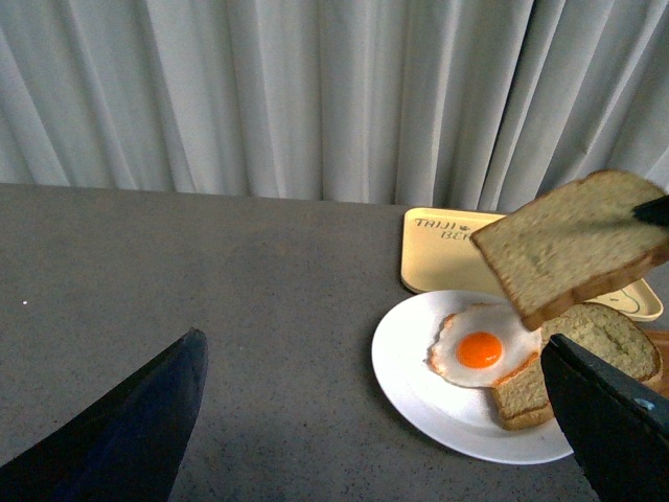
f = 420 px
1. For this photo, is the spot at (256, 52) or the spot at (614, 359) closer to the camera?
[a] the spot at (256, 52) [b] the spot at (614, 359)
[b]
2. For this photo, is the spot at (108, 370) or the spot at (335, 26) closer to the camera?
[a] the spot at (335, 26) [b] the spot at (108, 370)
[b]
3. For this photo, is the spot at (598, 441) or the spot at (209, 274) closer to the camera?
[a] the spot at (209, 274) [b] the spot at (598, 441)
[b]
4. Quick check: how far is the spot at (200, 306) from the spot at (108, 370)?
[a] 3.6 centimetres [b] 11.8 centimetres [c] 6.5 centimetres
[b]
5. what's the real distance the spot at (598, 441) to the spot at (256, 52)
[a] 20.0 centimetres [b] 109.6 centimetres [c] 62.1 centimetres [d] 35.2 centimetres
[c]
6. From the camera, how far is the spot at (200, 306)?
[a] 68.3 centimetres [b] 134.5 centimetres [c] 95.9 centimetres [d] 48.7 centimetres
[d]
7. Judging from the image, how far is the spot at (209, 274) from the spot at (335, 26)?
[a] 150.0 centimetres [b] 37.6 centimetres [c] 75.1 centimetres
[b]
